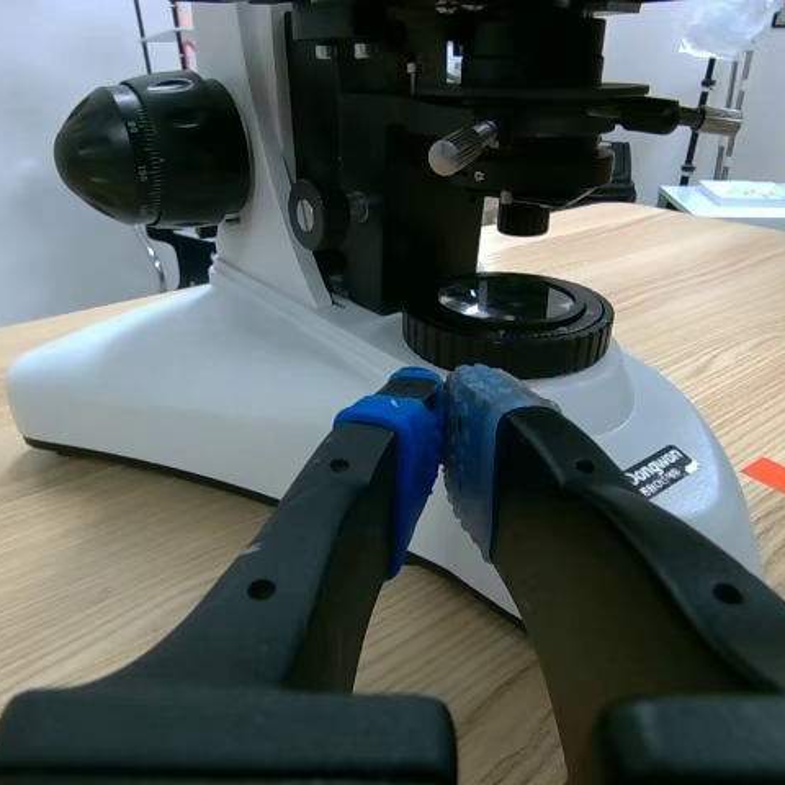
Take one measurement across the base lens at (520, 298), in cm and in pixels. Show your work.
True size ≈ 4.3 cm
Opposite edges: (438, 293), (580, 303)
Size in pixels = sqrt((580 - 438)^2 + (303 - 293)^2) = 142 px
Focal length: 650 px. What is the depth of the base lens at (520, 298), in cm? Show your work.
Depth = focal length * true size / size in pixels = 650 * 4.3 / 142 = 19.7 cm
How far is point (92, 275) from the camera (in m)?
1.258
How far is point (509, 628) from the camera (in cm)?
19.4
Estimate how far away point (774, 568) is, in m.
0.216
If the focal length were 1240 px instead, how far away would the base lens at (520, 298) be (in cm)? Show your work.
Depth = focal length * true size / size in pixels = 1240 * 4.3 / 142 = 37.5 cm
